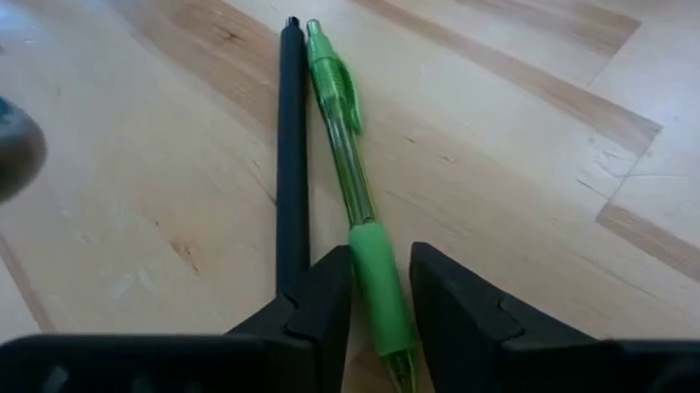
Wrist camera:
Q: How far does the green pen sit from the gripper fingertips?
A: 2.1 cm.
